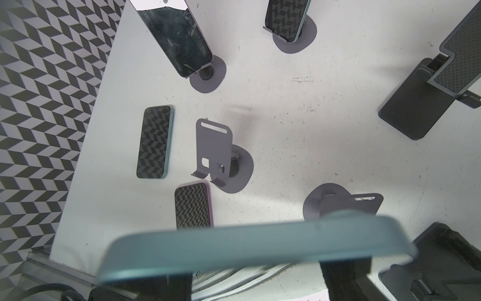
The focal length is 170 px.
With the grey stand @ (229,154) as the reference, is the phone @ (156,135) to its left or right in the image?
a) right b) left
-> b
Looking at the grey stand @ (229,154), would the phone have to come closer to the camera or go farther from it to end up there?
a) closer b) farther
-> a
